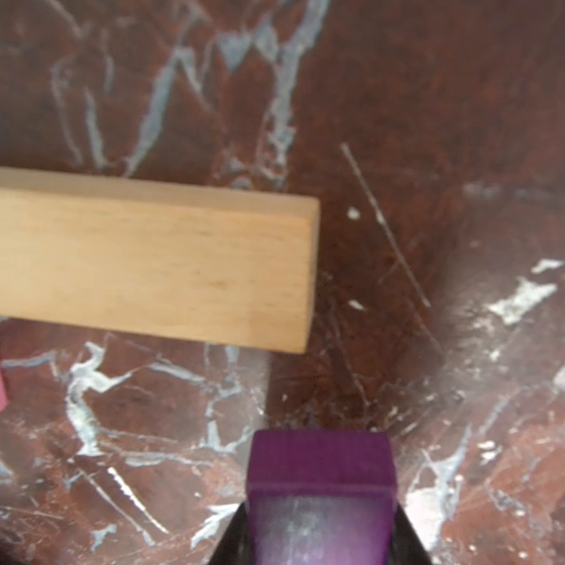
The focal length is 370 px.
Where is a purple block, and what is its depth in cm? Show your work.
Position in the image: (323, 486)
Endpoints: (251, 531), (390, 531)
Apparent span = 390 - 251 = 139 px
Real span ≈ 2.9 cm
Distance from the camera = focal length * real span / apparent span = 370 * 2.9 / 139 = 7.7 cm
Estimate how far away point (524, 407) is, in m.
0.088
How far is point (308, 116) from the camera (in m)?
0.066
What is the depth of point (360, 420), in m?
0.096
